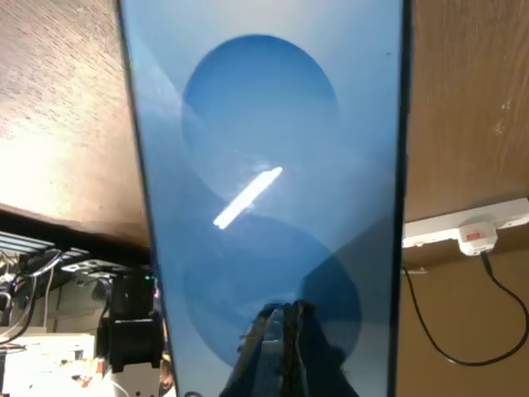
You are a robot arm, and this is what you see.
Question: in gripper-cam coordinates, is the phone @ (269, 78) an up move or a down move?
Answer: It's up.

